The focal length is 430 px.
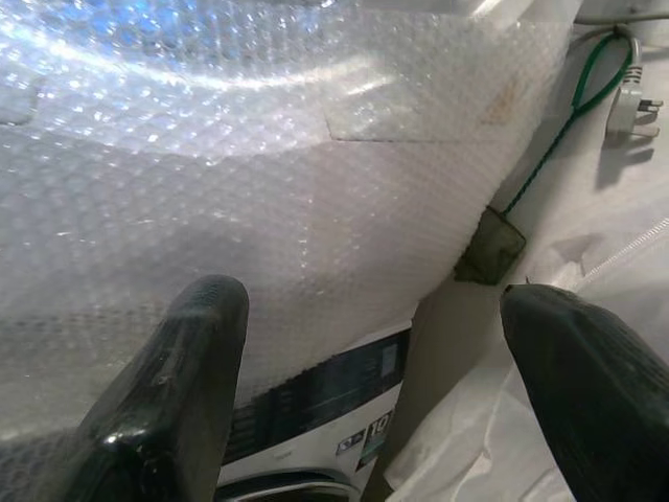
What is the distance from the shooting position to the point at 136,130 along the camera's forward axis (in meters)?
0.20

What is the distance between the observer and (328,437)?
480 millimetres

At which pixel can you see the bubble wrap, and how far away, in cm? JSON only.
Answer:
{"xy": [261, 189], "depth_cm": 23.7}

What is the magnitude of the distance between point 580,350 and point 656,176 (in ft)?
1.37

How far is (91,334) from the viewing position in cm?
23.8

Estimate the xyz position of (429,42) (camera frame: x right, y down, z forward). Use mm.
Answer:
(60, -136, 264)

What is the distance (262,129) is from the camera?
22.6cm

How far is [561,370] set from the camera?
7.8cm

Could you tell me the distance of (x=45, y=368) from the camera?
0.24 m

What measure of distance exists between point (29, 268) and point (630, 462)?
0.24 metres

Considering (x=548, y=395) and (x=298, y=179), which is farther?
(x=298, y=179)

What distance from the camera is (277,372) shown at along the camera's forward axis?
34.7cm

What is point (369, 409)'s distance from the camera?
513 millimetres

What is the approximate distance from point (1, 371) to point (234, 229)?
144mm

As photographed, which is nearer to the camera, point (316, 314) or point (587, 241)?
point (316, 314)

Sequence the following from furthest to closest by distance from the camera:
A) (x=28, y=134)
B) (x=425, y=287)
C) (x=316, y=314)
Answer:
(x=425, y=287)
(x=316, y=314)
(x=28, y=134)

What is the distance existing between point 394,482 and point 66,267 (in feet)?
1.99

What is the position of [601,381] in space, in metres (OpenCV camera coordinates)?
(0.043, 0.020, 0.067)
